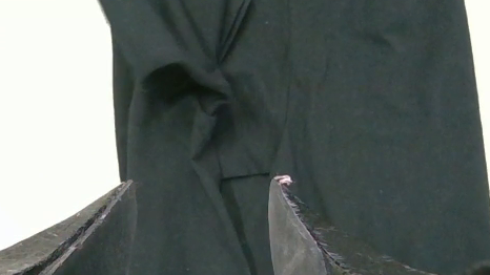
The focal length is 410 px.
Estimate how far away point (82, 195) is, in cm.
31.8
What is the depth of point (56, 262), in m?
0.079
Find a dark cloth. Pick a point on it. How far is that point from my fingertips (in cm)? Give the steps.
Where the fingertips would meet: pixel (200, 192), depth ≈ 14.9 cm
Dark cloth: pixel (289, 33), depth ≈ 28.9 cm
Ahead = object depth - fingertip depth = 28.9 - 14.9 = 14.0 cm
Right of the fingertips ≈ 5.7 cm
Down from the fingertips ≈ -9.5 cm
Distance = √(ahead² + right² + down²) = √(14.0² + 5.7² + (-9.5)²) = 17.9 cm
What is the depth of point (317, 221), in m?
0.107
